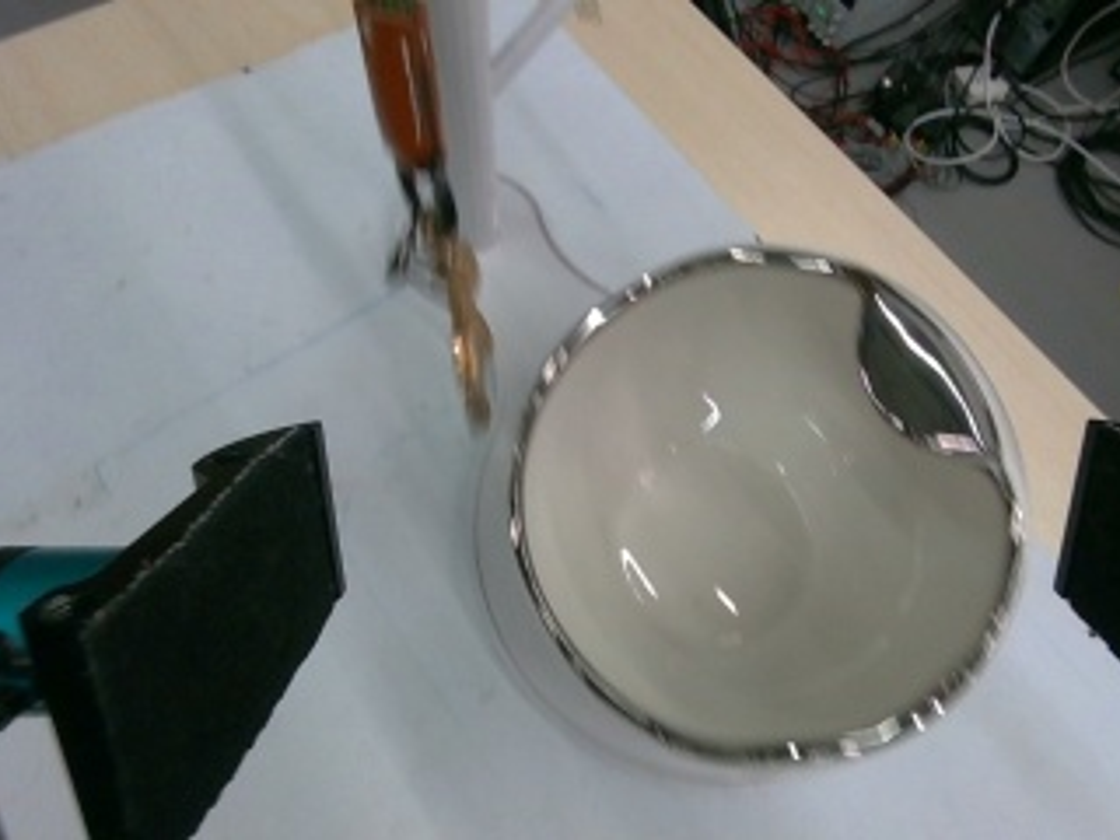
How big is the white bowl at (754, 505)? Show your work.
Physical size ≈ 12.2 cm
Edge pixels: (752, 250), (752, 761)
Size in the image = 761 − 250 = 511 px
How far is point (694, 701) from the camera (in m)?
0.202
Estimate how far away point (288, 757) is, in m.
0.231
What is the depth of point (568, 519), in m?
0.223
